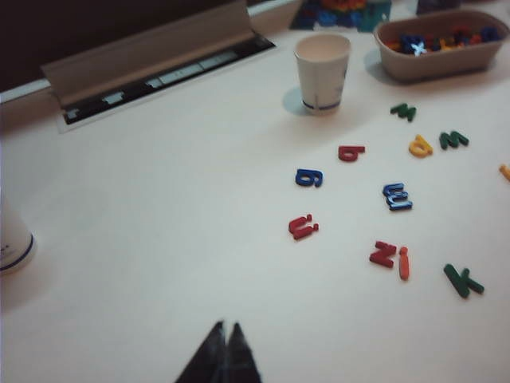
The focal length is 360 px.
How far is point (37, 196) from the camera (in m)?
0.451
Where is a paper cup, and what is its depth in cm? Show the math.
Location: (321, 53)
Endpoints: (322, 33), (322, 114)
Apparent size = 114 - 33 = 81 px
Real size: about 10.3 cm
Depth = focal length * real size / apparent size = 360 * 10.3 / 81 = 45.8 cm
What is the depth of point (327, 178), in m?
0.425
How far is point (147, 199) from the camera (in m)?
0.430
